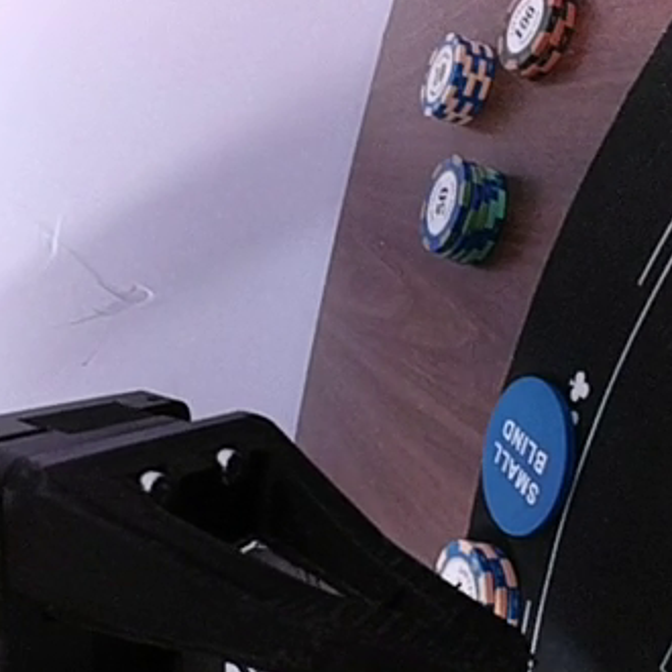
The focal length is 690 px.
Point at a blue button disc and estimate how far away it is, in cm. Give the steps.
Position in the image: (532, 428)
Opposite edges: (528, 377), (528, 534)
Apparent size = 534 - 377 = 157 px
Physical size ~ 4.8 cm
Distance from the camera = focal length * physical size / apparent size = 690 * 4.8 / 157 = 21.1 cm
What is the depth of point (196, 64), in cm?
44.4
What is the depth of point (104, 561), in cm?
9.0
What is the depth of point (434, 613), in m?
0.107
